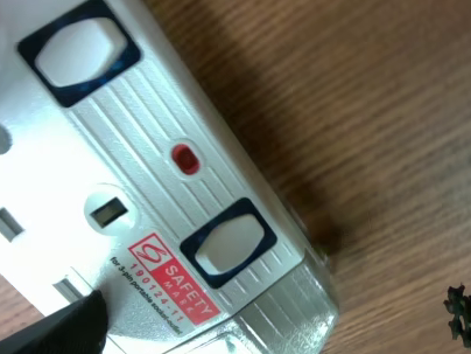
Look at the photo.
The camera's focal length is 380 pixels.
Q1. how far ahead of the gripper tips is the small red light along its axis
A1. 11mm.

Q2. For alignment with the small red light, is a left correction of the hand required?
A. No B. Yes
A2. B

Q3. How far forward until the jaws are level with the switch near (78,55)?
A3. 10mm.

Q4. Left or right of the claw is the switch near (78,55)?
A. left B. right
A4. A

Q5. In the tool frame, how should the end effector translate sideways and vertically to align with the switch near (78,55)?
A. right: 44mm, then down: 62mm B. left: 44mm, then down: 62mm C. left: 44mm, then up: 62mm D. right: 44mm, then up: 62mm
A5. C

